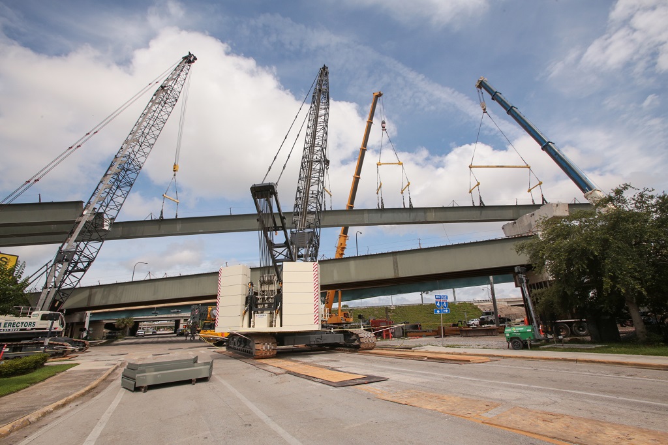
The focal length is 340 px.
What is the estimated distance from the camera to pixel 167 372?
9.85 metres

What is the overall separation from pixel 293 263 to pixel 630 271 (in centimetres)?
1587

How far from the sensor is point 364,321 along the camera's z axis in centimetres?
5109

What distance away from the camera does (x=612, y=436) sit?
15.3 ft

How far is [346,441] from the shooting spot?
4762 mm

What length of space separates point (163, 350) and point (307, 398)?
26.8m

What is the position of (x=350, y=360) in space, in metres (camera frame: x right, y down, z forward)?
(0.74, 6.15, 15.16)

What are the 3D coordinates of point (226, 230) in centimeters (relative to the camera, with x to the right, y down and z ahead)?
(-1107, 84, 3509)

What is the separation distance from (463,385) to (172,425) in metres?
6.72

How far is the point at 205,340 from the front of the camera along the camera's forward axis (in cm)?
2772

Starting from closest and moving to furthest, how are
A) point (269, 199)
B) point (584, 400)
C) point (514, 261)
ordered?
point (584, 400) → point (269, 199) → point (514, 261)

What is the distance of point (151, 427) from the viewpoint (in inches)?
237

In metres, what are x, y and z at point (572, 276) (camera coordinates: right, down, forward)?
(12.73, 2.91, 18.16)

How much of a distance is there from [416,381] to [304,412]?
407 cm

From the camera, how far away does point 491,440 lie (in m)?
4.57

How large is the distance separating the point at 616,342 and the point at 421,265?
14631 mm

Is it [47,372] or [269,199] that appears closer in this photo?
[47,372]

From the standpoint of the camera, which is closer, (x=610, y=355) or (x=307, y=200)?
(x=610, y=355)

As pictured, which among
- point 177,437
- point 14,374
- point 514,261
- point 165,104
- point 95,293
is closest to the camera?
point 177,437

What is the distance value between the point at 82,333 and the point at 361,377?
53.7 m

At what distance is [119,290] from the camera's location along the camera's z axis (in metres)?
35.3

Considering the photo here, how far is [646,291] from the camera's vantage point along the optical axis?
16.4 m

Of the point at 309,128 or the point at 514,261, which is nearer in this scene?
the point at 514,261
